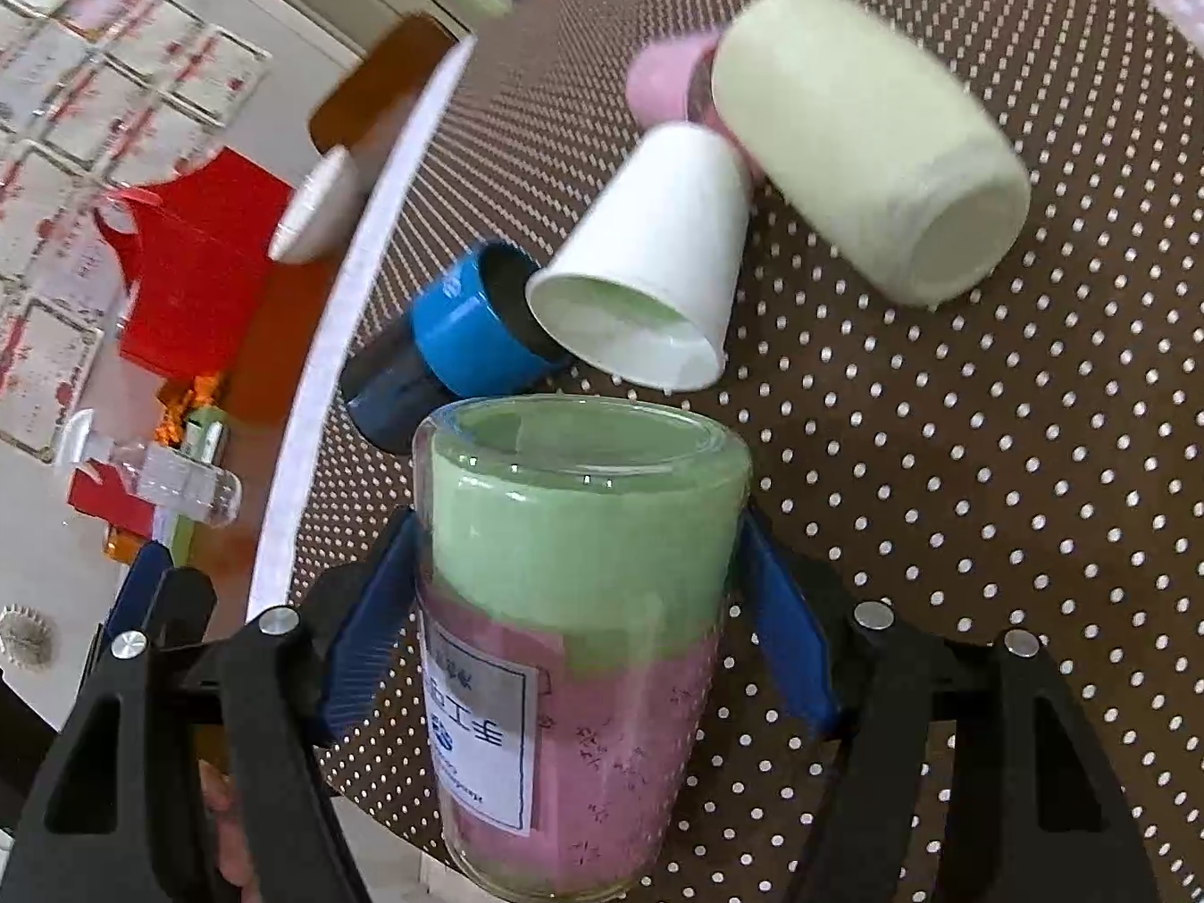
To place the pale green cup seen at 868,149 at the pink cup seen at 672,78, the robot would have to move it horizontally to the left in the image.
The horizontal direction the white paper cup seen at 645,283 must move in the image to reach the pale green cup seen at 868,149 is right.
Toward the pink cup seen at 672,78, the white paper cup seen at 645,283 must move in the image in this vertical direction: up.
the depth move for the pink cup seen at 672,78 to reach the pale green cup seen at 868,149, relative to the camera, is closer
